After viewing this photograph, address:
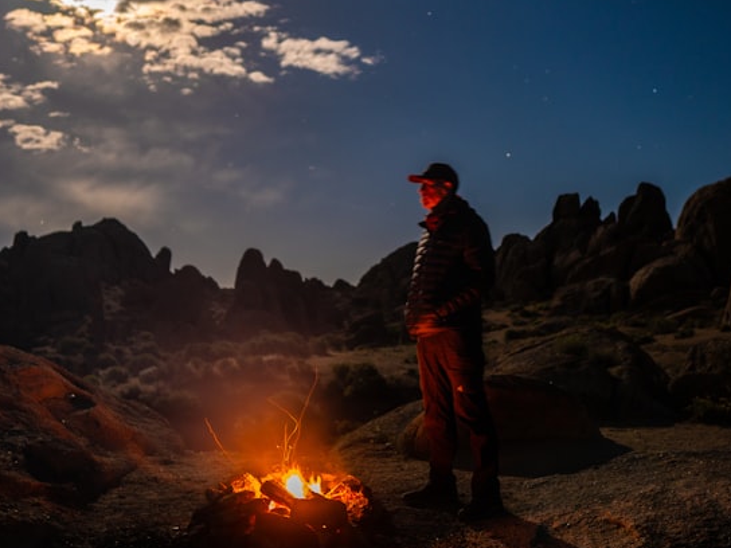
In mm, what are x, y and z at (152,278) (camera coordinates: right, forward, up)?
(-24060, 78453, -536)

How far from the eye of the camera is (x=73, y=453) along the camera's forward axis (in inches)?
294

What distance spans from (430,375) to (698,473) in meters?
2.46

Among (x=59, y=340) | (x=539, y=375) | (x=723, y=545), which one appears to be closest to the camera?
(x=723, y=545)

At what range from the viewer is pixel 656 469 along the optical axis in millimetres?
6693

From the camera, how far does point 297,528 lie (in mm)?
5357

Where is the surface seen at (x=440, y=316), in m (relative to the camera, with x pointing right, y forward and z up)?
(0.67, 6.29, -0.38)

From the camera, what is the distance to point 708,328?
27.2 meters

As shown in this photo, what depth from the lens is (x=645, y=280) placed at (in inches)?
1474

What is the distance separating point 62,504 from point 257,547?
2.31 meters

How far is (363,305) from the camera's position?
68400 mm

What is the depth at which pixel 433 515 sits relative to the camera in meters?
6.47

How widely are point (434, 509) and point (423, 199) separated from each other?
116 inches

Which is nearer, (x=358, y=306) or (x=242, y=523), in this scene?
(x=242, y=523)

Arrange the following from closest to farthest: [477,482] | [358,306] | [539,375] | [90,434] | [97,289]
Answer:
[477,482] → [90,434] → [539,375] → [97,289] → [358,306]

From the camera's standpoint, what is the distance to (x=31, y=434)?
296 inches

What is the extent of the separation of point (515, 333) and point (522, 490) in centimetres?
2827

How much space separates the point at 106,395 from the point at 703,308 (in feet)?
89.9

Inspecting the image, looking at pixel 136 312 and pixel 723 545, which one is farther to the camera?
pixel 136 312

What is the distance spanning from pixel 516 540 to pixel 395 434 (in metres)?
4.74

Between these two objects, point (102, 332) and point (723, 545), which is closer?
point (723, 545)

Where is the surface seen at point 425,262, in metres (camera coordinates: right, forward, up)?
(0.56, 6.49, 0.11)

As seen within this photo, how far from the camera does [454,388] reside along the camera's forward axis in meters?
6.38
